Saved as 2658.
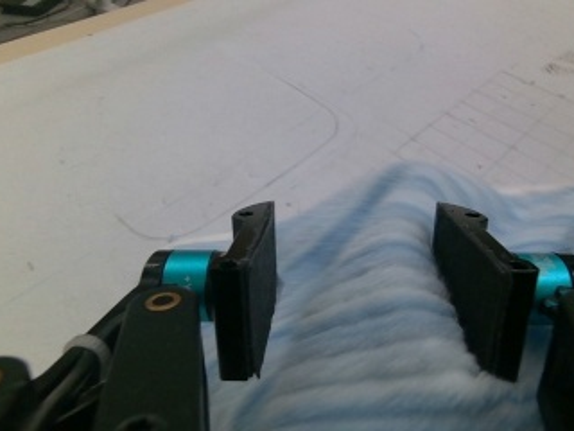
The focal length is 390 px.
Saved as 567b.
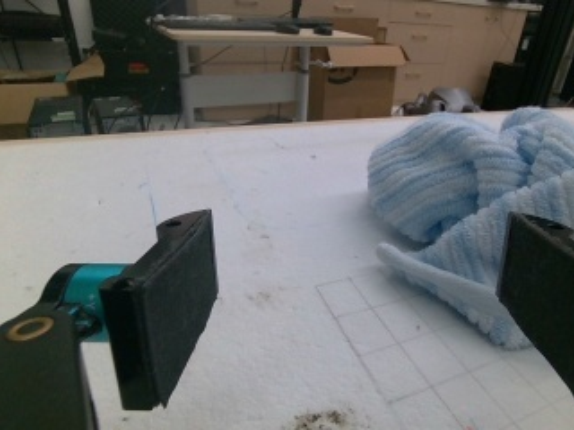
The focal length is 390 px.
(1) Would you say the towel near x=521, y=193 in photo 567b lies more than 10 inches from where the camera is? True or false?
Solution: false
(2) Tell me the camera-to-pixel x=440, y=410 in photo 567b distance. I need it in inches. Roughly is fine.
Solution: ~6 inches
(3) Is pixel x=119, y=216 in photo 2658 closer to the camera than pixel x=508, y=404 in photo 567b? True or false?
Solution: false
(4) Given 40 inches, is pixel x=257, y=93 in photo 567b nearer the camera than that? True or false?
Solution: false
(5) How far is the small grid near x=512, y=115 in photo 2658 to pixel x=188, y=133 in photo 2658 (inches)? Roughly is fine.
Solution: ~8 inches
